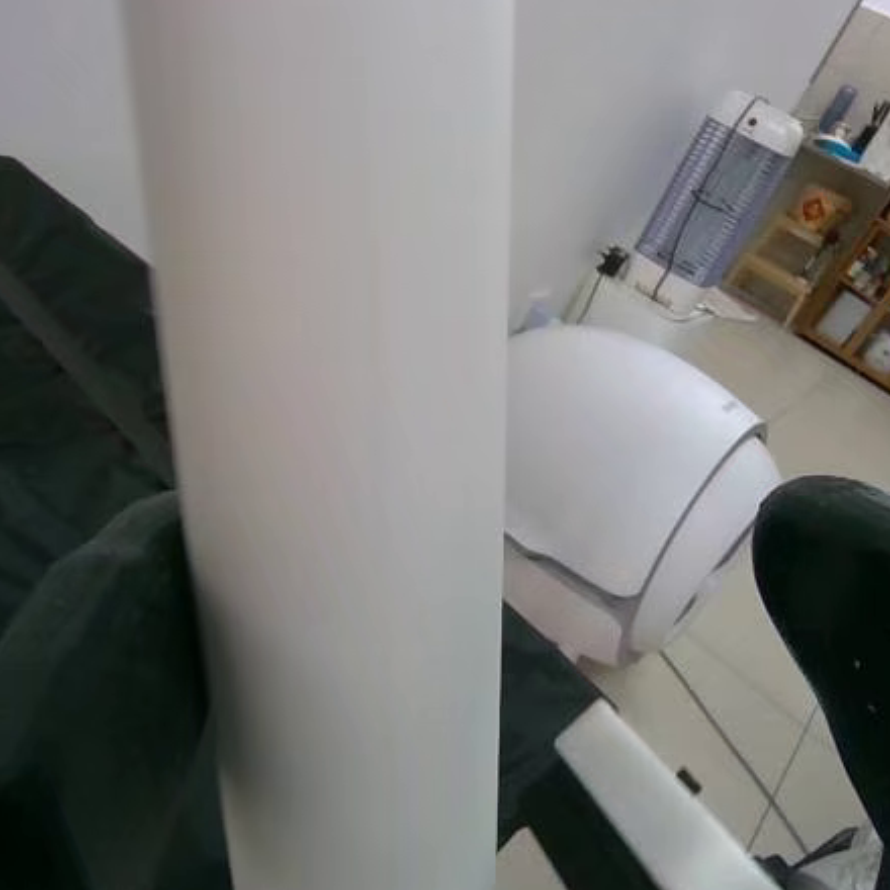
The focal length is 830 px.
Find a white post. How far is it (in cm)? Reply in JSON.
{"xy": [324, 118], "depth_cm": 6.2}
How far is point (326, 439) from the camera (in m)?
0.07
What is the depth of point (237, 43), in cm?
6.0
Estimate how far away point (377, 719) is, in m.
0.08
